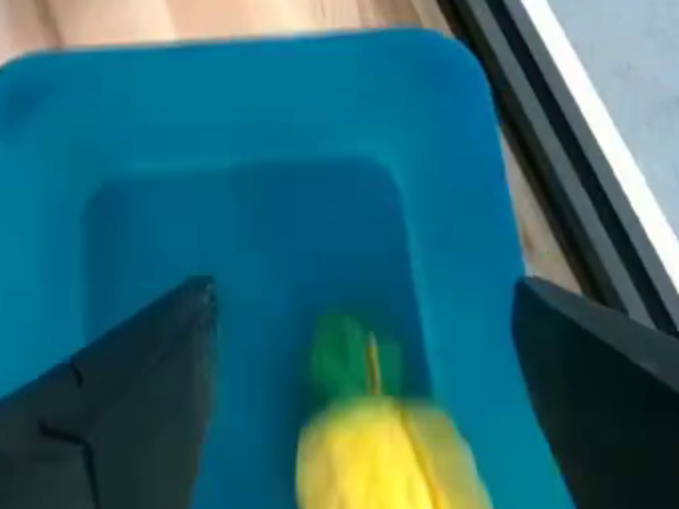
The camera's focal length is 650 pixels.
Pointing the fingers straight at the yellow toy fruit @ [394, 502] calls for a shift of 0.007 metres right and 0.064 metres down.
